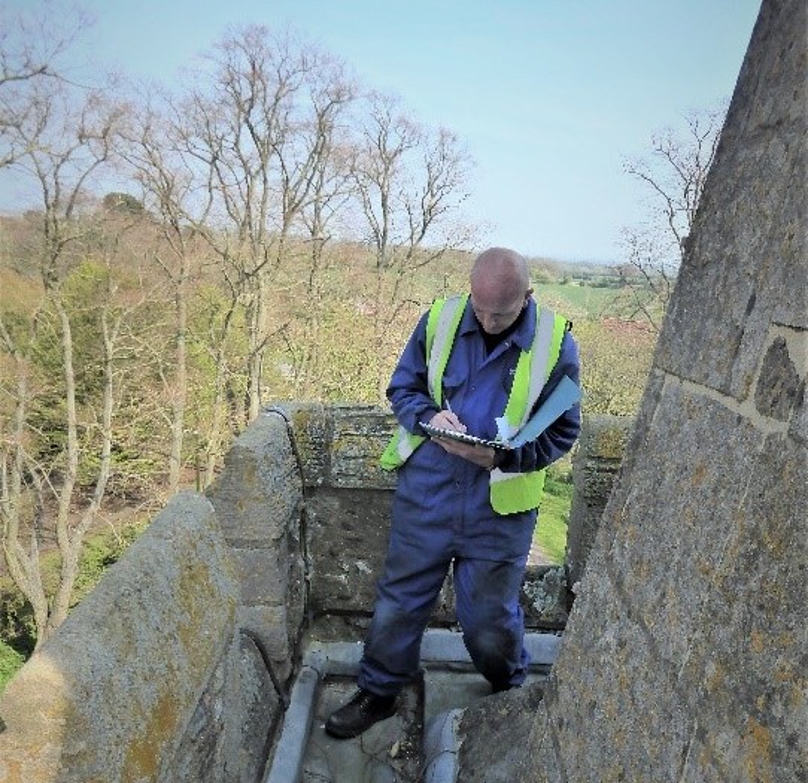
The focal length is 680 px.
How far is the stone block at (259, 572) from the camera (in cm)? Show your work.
Edge pixels: (230, 554), (288, 555)
Real size ≈ 22.7 cm
Apparent size = √((288 − 230)² + (555 − 554)²) = 58 px
Distance from the camera = focal length × real size ÷ apparent size = 680 × 22.7 ÷ 58 = 266.1 cm
